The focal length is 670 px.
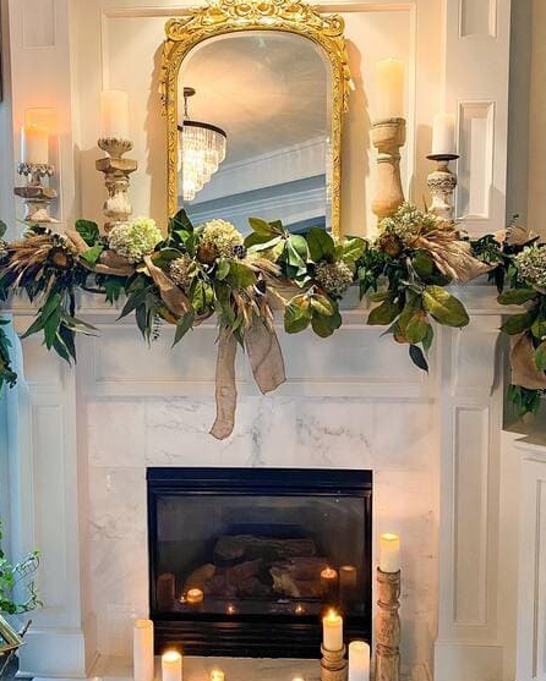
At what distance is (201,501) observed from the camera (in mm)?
2527

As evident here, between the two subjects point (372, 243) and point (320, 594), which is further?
point (320, 594)

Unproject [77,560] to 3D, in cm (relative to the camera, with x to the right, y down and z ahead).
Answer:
(-71, 80, 243)

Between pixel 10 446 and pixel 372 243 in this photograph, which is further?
pixel 10 446

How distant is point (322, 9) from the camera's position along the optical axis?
7.62ft

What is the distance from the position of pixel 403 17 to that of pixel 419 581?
2.01 m

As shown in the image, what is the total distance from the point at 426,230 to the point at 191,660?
5.83 feet

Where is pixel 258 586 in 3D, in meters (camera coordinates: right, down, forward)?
(-0.05, 0.93, 2.56)

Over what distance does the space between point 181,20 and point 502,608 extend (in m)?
2.34

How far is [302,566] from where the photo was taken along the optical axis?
254cm

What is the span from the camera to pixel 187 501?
99.3 inches

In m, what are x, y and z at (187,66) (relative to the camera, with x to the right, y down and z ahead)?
(-0.30, -0.97, 2.34)

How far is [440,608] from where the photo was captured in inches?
93.5

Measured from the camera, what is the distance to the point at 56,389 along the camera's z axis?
2.36 metres

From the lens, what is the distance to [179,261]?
2050 millimetres

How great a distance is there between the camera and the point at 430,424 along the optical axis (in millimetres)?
2396

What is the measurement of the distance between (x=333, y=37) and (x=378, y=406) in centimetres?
130

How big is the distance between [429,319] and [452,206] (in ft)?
1.28

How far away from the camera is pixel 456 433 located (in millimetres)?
2317

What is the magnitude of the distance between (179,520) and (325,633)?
2.17 ft
